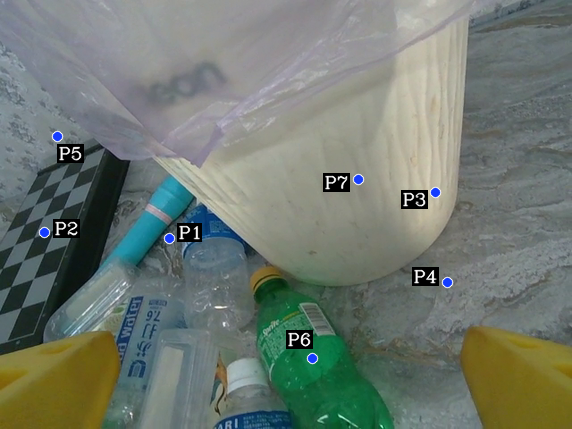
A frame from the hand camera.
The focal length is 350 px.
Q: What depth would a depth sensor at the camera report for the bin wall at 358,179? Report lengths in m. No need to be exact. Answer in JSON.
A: {"result_m": 0.20}
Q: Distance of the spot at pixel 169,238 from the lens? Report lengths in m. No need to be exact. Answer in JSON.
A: {"result_m": 0.45}
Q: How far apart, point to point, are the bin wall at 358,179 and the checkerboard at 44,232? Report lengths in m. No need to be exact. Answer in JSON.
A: {"result_m": 0.49}
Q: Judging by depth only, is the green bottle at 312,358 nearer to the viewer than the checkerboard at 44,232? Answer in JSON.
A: {"result": true}
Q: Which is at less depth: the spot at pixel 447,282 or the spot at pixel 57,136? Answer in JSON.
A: {"result": "spot at pixel 447,282"}
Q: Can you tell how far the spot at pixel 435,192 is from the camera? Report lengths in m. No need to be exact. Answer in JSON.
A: {"result_m": 0.25}
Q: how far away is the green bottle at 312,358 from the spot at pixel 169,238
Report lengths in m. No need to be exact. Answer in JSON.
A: {"result_m": 0.28}
